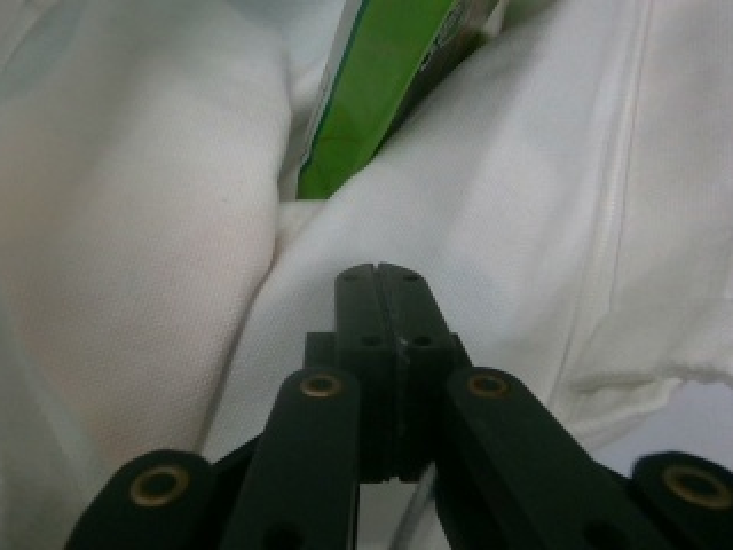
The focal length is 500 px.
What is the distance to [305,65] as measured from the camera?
0.169 m

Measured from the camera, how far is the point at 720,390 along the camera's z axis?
17.3 centimetres

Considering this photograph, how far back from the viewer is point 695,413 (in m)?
0.167

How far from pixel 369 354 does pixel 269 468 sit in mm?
27

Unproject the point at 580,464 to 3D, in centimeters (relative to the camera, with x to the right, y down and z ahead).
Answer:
(2.4, 2.2, 5.9)

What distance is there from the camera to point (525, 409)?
0.068m

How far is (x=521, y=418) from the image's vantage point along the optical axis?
67mm

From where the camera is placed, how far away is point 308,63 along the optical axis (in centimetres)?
17.0

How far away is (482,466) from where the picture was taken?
0.062m

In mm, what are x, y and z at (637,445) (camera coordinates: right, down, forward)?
(79, 50, 152)

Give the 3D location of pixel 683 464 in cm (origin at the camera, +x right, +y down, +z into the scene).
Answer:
(3.8, 2.3, 6.3)

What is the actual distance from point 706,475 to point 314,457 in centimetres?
4.6

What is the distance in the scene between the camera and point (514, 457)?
0.060 meters

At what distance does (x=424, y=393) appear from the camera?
7.9cm
